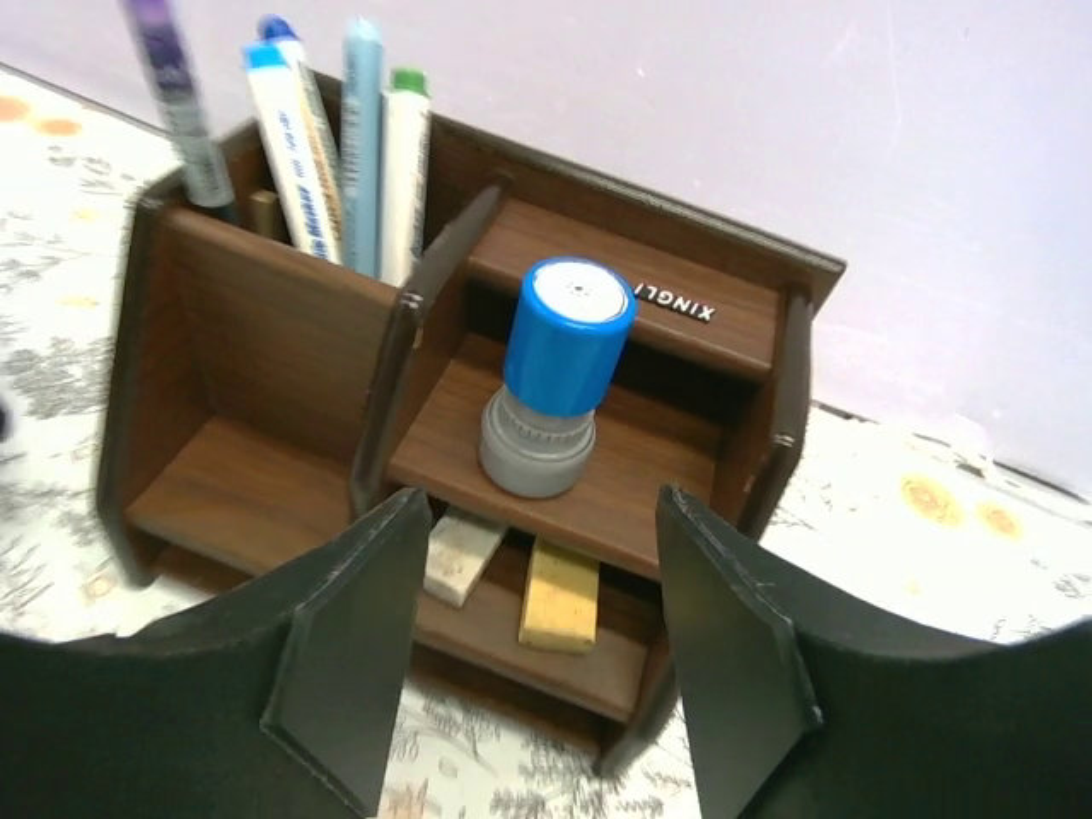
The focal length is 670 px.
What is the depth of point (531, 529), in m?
0.191
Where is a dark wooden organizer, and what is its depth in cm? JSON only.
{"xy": [290, 388], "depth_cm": 21.0}
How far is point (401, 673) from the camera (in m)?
0.127
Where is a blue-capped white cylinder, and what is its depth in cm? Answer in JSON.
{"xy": [577, 307], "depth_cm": 15.3}
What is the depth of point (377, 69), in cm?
20.3
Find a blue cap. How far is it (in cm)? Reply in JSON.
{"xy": [263, 55], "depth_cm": 19.3}
